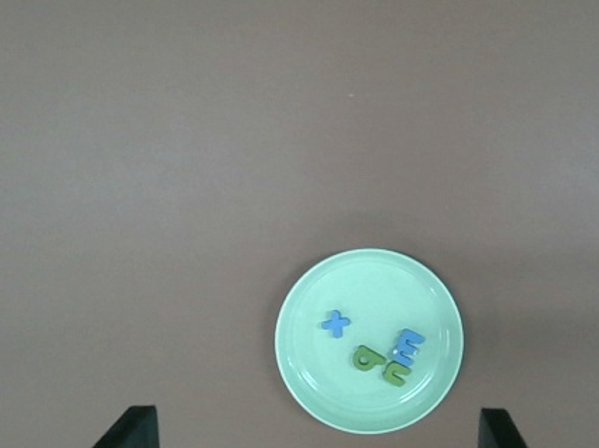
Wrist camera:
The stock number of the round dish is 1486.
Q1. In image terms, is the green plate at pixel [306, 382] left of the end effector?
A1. yes

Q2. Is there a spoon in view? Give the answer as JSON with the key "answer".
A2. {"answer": "no"}

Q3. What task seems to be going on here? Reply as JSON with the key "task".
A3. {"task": "picking up small letter-shaped and symbol-shaped pieces from a dish, or placing them on it"}

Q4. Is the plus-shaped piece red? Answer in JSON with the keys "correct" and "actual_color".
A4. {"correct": false, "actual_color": "blue"}

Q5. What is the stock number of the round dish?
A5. 1486

